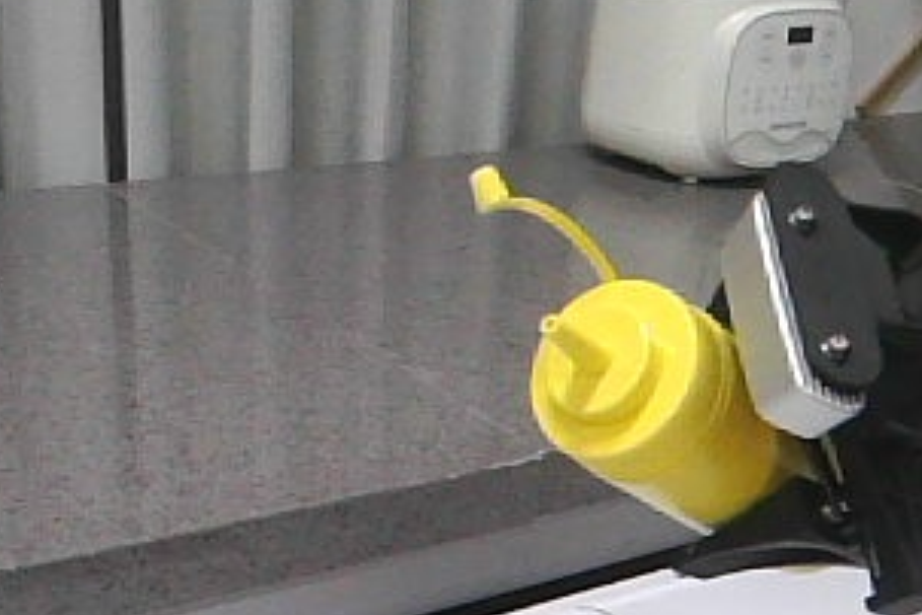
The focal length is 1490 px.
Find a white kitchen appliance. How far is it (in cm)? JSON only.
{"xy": [719, 41], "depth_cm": 126.8}
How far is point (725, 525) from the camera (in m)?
0.51
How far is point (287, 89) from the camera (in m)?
1.32
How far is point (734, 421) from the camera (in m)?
0.47
